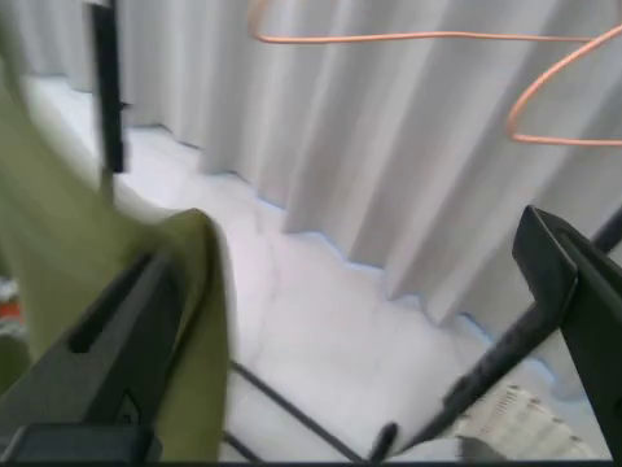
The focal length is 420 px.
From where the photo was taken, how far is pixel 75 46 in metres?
1.570

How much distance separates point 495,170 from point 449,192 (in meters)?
0.129

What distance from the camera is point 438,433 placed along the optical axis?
622mm

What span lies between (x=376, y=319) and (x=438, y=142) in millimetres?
561

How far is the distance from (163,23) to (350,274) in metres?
1.024

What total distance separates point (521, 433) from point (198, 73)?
1.323 meters

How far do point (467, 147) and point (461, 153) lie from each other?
0.024 metres

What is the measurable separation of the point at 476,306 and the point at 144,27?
1423mm

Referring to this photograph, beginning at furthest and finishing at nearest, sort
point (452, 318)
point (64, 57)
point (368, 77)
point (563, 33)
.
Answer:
point (64, 57), point (452, 318), point (368, 77), point (563, 33)

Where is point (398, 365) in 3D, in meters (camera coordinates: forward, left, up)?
(1.182, -0.250, -0.375)

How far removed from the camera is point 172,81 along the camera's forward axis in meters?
1.467

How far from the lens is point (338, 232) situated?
1.423 m

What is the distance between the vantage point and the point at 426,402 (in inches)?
43.97

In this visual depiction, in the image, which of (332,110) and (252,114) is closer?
(332,110)

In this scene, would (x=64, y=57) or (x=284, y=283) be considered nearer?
(x=284, y=283)

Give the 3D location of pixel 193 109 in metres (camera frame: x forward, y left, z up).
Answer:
(1.484, 0.413, 0.438)

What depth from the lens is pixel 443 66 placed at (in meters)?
0.990

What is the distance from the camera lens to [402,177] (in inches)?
46.96

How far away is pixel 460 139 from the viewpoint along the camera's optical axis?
1.052 meters

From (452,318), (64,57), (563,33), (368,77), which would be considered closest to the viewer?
(563,33)

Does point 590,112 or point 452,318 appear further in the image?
point 452,318

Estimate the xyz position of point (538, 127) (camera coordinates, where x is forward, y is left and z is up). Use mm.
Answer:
(939, -527, 245)

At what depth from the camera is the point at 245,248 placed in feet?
4.490
